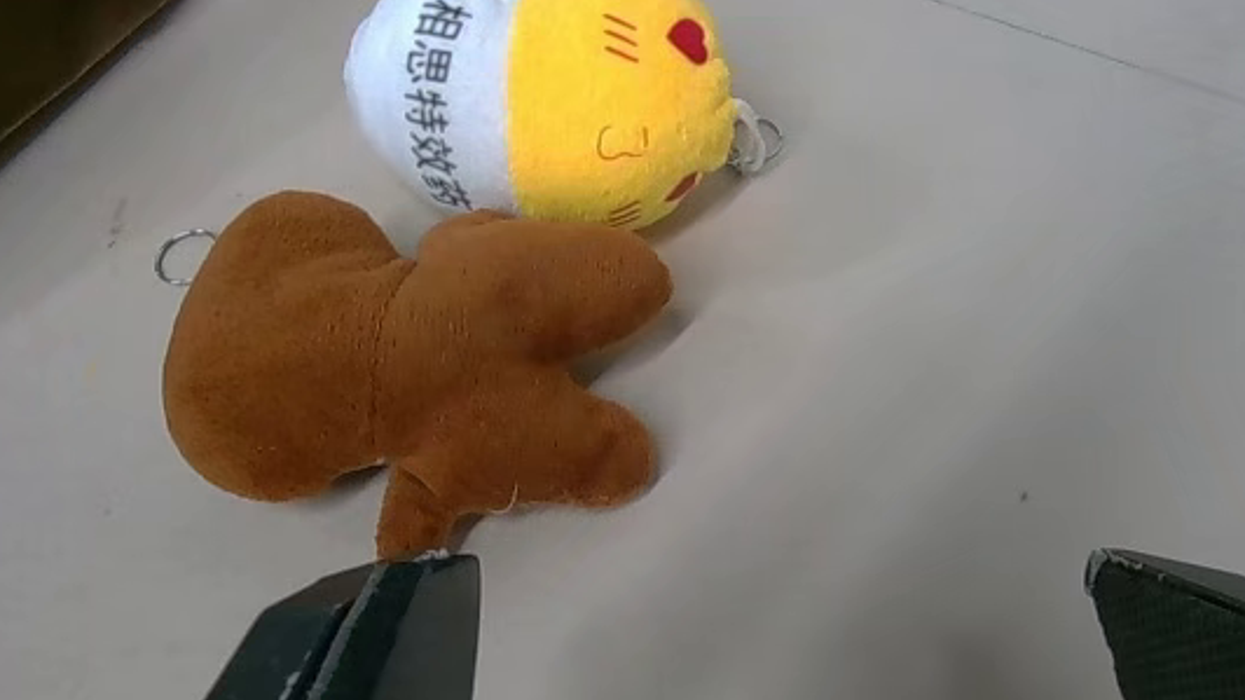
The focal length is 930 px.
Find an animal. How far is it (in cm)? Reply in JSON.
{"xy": [415, 380], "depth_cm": 18.2}
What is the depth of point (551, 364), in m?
0.195
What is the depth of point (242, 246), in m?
0.193
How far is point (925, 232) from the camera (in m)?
0.227
